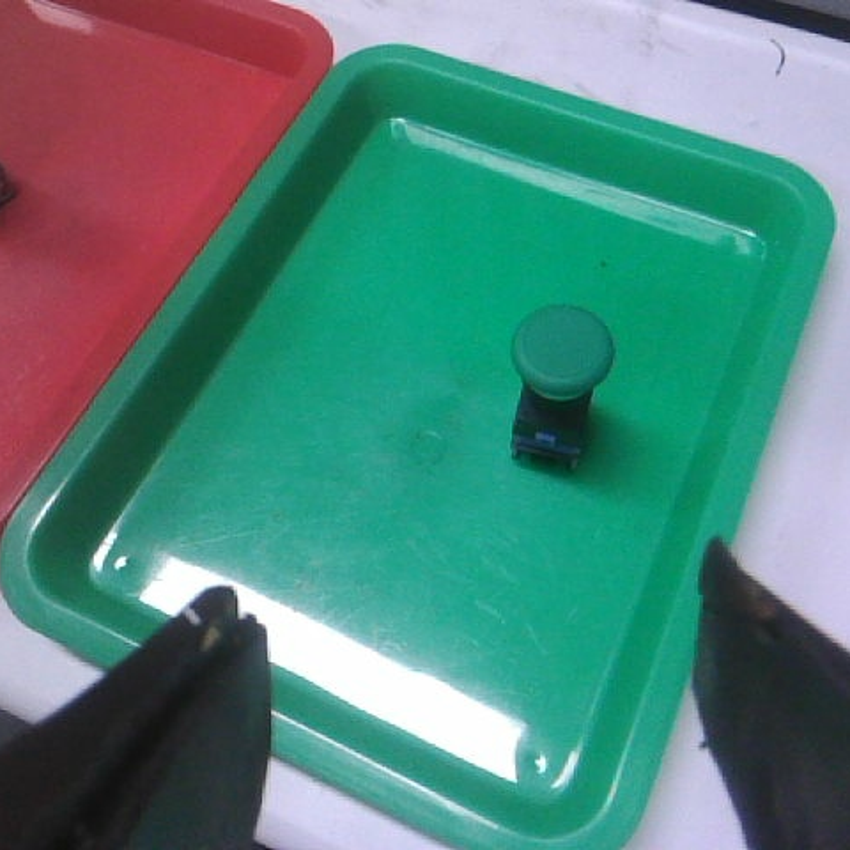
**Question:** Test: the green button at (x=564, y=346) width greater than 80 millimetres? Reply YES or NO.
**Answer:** NO

